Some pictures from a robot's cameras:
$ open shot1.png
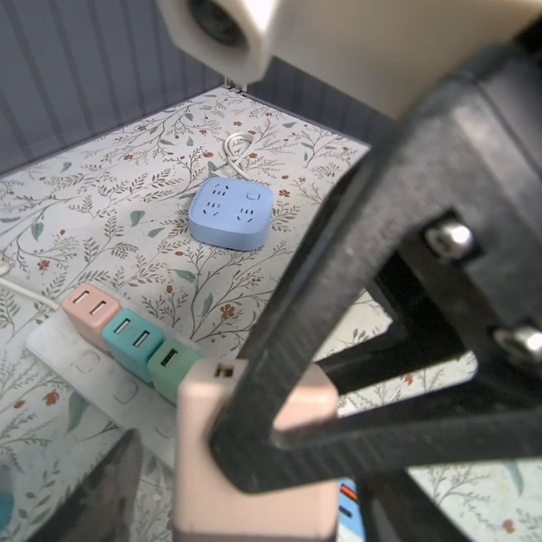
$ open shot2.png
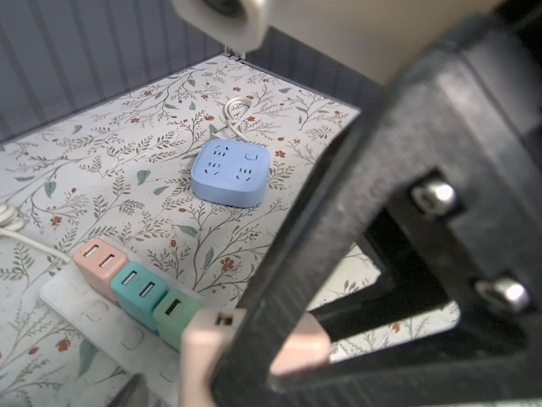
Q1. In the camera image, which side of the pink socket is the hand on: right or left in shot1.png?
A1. right

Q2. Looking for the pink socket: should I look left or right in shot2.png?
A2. left

